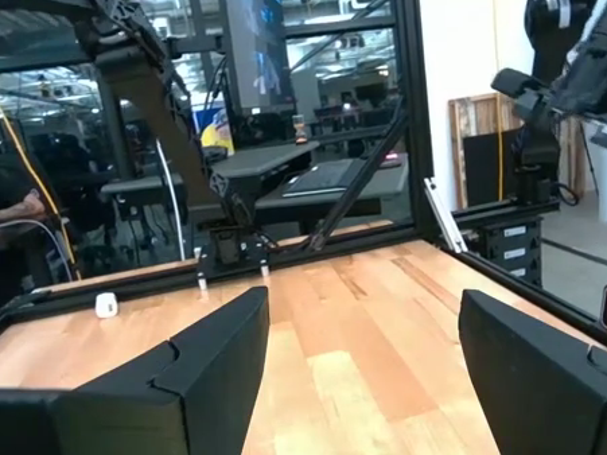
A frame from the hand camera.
Q: At what distance from the camera does the spot at pixel (569, 434) appear, in centimeters? No need to be exact. Don't use digits.
A: Six centimetres.
Q: Could you check if the spot at pixel (465, 220) is closer to the camera than 150 centimetres? (yes/no)
A: Yes.
Q: How far off is the spot at pixel (39, 97) from whoever took this picture, in centimeters? No need to be exact. Don't use digits.
A: Three hundred five centimetres.
Q: Find the depth of the spot at pixel (327, 35). Give it in centimeters. No need to be exact. Don't use digits.
A: Three hundred forty centimetres.
Q: Is the spot at pixel (253, 133) or is the spot at pixel (434, 195) the farther one from the camera?
A: The spot at pixel (253, 133).
Q: What is the distance between the camera and the spot at pixel (446, 146), in centimeters? No need to be exact. Don't use digits.
A: Three hundred thirty-two centimetres.
Q: need distance the spot at pixel (569, 434) to the spot at pixel (465, 220)
Give it in centimeters. No need to be exact. Don't use digits.
A: Eighty-four centimetres.
